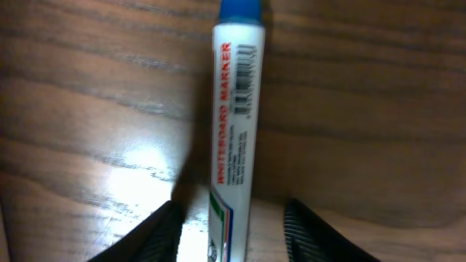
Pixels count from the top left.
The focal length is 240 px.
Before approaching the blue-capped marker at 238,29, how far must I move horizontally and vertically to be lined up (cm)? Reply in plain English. 0.2 centimeters to the right and 6.9 centimeters up in the end effector's frame.
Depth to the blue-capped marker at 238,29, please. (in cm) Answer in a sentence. That's 6.8 centimeters.
